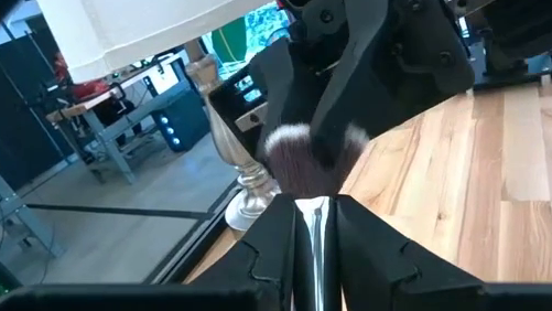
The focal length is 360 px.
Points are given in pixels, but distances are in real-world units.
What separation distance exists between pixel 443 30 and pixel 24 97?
16.910ft

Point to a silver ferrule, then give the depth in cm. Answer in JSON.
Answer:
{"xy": [311, 224], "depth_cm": 9.4}

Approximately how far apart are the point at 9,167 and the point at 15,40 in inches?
58.50

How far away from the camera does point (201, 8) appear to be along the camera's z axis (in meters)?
0.29

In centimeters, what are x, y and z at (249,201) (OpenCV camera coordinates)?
(-3.6, 6.3, 49.4)

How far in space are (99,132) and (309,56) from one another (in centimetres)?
367.2

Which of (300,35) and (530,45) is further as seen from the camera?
(300,35)

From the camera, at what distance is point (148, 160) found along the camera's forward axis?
160.89 inches

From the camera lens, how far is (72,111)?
3.33 m

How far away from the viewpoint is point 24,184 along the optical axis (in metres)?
4.25

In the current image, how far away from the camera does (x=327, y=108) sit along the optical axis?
10.9cm

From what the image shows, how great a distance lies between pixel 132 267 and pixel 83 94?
206.0cm

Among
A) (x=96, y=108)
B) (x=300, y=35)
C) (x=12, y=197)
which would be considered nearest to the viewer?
(x=300, y=35)

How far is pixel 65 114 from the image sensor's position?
338.0 cm

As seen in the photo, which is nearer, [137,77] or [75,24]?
[75,24]

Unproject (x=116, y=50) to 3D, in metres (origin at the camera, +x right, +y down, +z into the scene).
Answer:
(-0.128, -0.084, 0.287)

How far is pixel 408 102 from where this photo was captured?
0.14 metres

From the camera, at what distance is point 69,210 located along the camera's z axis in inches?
144.64
